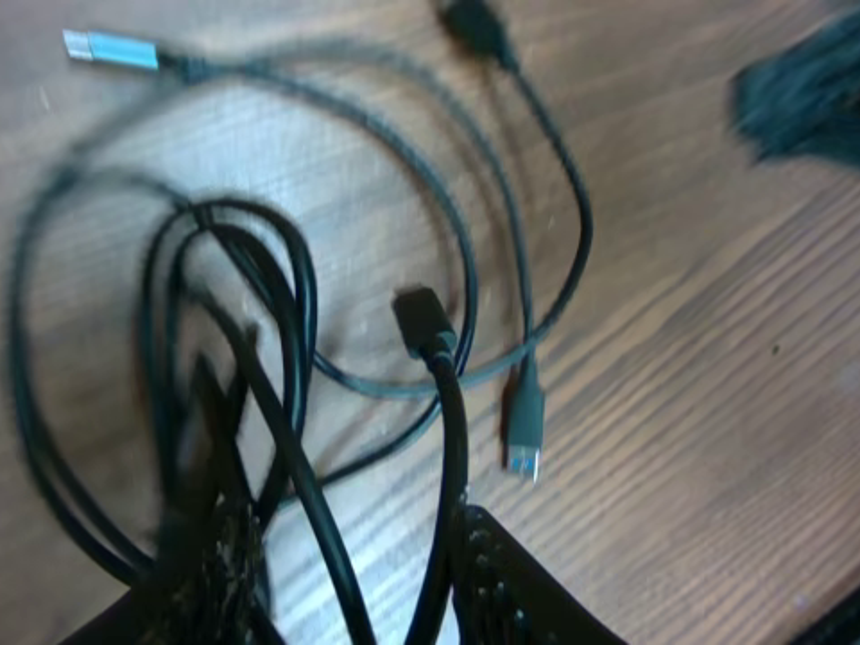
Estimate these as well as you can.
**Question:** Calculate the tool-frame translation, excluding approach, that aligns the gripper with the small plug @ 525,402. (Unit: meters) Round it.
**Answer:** It's 0.07 meters right and 0.06 meters down.

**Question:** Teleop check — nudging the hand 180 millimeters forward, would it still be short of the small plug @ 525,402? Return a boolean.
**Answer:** False

